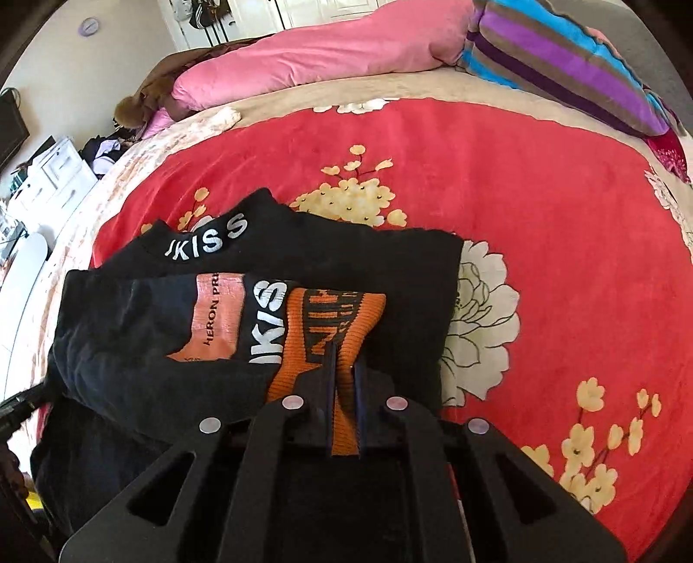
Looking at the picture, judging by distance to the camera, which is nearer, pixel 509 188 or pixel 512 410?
pixel 512 410

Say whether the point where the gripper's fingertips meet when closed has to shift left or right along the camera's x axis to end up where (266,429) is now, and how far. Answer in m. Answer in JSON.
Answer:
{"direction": "left", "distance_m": 0.023}

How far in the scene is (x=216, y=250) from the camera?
19.0cm

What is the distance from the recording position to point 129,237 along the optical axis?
24.0 cm

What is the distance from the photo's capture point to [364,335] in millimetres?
114

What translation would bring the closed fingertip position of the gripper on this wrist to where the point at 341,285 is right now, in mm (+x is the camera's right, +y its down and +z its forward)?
(-3, -36, 14)

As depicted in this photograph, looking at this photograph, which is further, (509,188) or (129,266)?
(129,266)

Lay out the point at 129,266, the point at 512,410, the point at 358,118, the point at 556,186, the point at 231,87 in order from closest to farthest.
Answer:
the point at 512,410, the point at 556,186, the point at 129,266, the point at 358,118, the point at 231,87

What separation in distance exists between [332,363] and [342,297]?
0.124 ft

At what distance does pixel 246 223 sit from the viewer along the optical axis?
0.193 m

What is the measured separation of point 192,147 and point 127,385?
38.7cm

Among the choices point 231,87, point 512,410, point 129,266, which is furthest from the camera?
point 231,87

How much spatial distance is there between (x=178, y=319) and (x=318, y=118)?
0.292 metres

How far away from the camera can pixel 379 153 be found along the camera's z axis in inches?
9.22

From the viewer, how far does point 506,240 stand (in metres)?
0.158

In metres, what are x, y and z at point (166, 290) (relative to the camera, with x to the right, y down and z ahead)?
(-0.138, 0.004, 0.172)

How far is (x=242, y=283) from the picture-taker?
0.497 ft

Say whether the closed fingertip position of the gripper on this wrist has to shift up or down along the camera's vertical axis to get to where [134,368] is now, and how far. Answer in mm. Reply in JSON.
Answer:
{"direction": "down", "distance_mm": 23}

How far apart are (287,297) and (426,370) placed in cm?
7.8

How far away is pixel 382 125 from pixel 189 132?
520 mm

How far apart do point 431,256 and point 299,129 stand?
0.839ft

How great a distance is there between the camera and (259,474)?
4.8 centimetres

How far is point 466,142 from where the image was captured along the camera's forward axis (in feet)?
0.716

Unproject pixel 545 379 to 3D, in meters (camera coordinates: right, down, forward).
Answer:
(0.108, 0.051, 0.107)

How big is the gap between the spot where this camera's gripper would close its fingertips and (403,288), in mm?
46

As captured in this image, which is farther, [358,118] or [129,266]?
[358,118]

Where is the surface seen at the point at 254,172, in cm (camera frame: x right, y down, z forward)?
(-9.7, -12.2, 25.7)
